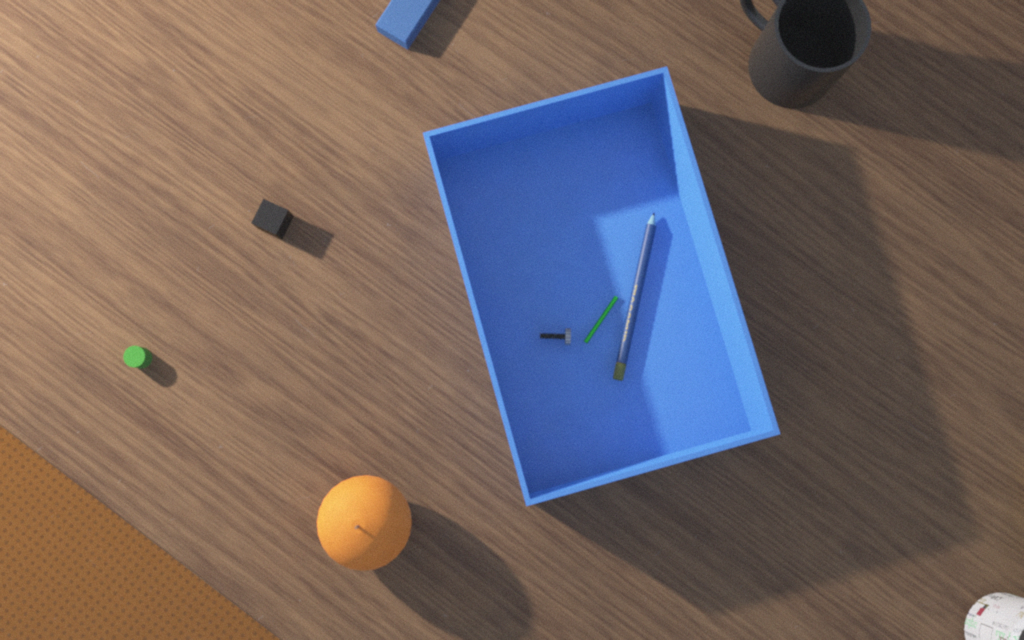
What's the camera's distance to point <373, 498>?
0.771 m
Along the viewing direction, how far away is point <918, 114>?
0.869 m
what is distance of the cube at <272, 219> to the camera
0.836 m
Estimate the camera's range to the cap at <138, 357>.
0.829 m
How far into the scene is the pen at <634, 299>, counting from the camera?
0.839 m
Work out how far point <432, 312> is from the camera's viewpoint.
0.850 m
